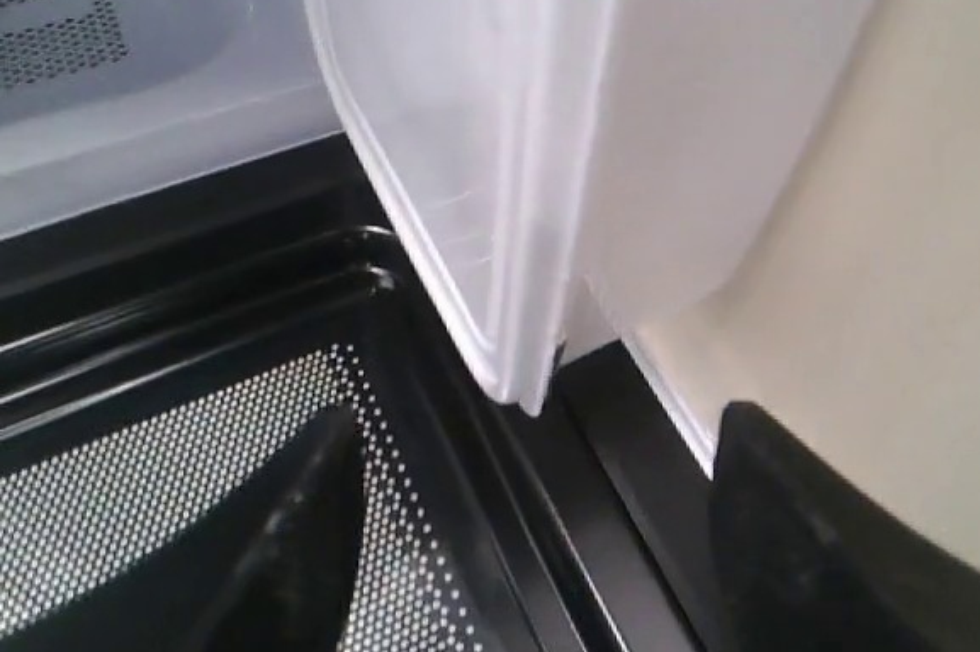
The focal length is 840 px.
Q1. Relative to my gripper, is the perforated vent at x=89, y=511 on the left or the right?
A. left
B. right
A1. A. left

